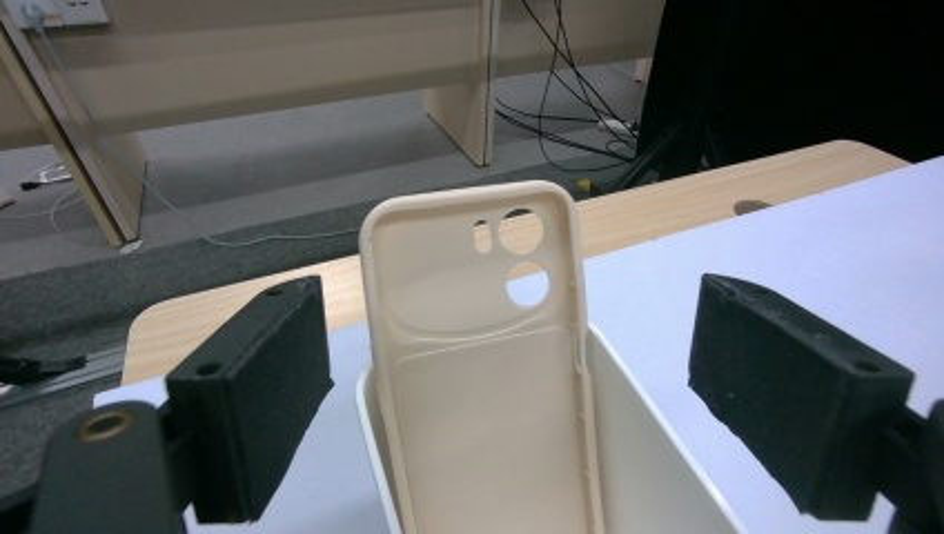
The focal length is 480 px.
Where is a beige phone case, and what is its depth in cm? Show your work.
Pixel: (479, 359)
Opposite edges: (376, 374), (585, 355)
Apparent span = sqrt((585 - 376)**2 + (374 - 355)**2) = 210 px
Physical span ~ 8.3 cm
Distance = focal length * physical span / apparent span = 480 * 8.3 / 210 = 19.0 cm
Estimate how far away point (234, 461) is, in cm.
6.5
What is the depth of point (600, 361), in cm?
18.9
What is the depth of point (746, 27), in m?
1.208
